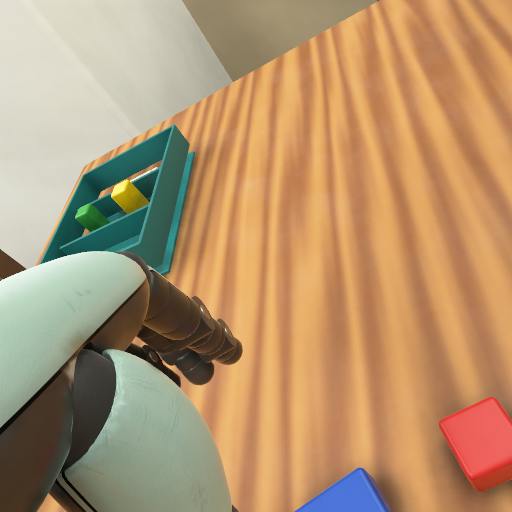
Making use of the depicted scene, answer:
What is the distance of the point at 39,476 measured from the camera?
6.6 cm

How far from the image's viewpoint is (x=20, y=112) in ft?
2.92

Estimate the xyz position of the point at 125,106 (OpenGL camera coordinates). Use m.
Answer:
(-0.259, 0.297, -0.915)

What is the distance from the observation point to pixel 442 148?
377 mm

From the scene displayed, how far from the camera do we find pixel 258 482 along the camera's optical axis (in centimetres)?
27.4

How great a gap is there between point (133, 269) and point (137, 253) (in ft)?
1.08

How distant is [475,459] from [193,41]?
1439 mm

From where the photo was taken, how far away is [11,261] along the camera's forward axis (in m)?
0.97

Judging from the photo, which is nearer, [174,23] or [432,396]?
[432,396]

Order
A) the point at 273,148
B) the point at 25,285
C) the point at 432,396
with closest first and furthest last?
the point at 25,285 → the point at 432,396 → the point at 273,148

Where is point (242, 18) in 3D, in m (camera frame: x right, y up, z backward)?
(-0.057, 1.004, -1.949)

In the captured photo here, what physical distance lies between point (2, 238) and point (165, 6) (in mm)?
772

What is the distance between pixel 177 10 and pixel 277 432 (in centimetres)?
139.3

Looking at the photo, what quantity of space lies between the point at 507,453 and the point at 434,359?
2.83 inches

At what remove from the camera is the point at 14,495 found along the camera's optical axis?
0.06 meters

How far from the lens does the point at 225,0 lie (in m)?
1.90

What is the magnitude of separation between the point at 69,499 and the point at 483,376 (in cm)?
22.7

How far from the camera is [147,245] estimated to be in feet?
1.46

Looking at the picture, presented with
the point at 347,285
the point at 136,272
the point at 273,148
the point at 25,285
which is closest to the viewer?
the point at 25,285

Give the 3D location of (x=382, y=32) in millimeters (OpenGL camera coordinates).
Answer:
(155, 273, -564)

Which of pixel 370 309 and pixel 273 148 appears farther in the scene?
pixel 273 148

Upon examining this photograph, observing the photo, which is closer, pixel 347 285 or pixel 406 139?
pixel 347 285

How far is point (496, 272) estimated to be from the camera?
0.28 meters
